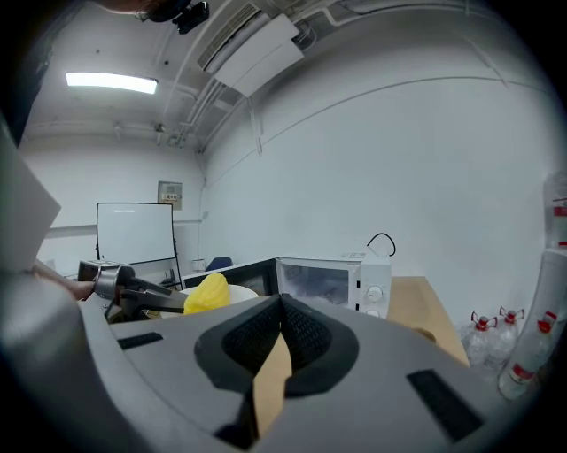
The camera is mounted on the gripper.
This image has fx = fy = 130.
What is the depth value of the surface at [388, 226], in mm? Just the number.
698

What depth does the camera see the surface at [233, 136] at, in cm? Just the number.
169.3

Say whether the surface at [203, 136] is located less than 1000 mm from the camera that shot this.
no

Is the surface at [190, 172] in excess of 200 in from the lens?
no

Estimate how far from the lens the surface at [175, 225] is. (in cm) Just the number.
191.3

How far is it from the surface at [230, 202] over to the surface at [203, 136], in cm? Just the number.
154.8

